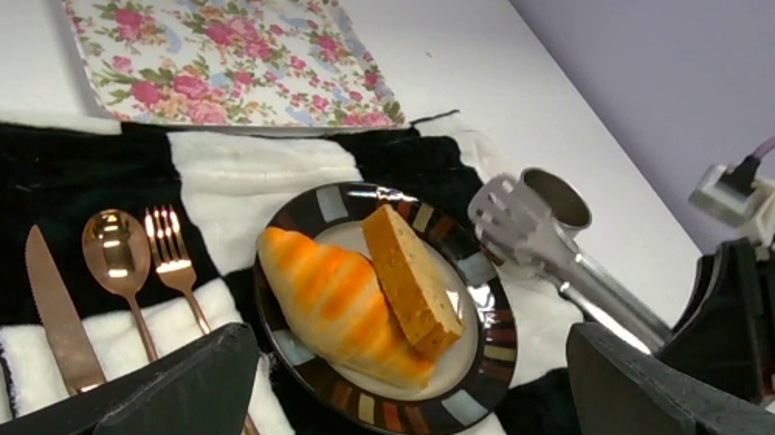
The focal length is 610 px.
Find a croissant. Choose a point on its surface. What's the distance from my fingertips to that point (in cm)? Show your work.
Where the fingertips would meet: pixel (408, 335), depth ~ 14.9 cm
Croissant: pixel (326, 287), depth ~ 39.5 cm
Ahead = object depth - fingertip depth = 39.5 - 14.9 = 24.6 cm
Right of the fingertips ~ -6.3 cm
Down from the fingertips ~ -0.4 cm
Total distance = sqrt(ahead**2 + right**2 + down**2) = sqrt(24.6**2 + (-6.3)**2 + (-0.4)**2) = 25.4 cm
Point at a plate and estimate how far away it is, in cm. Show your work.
Position in the image: (182, 44)
Opposite edges: (72, 27), (385, 82)
Apparent size = sqrt((385 - 72)**2 + (82 - 27)**2) = 318 px
Actual size ~ 29.2 cm
Depth = focal length * actual size / apparent size = 610 * 29.2 / 318 = 56.0 cm
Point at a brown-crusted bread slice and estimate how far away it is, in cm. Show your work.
Position in the image: (408, 276)
Opposite edges: (376, 211), (445, 349)
Apparent size = sqrt((445 - 376)**2 + (349 - 211)**2) = 154 px
Actual size ~ 11.0 cm
Depth = focal length * actual size / apparent size = 610 * 11.0 / 154 = 43.6 cm
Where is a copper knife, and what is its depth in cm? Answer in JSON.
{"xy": [67, 338], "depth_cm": 34.0}
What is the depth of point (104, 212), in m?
0.38
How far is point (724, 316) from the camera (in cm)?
37.9
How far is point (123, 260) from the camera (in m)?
0.38
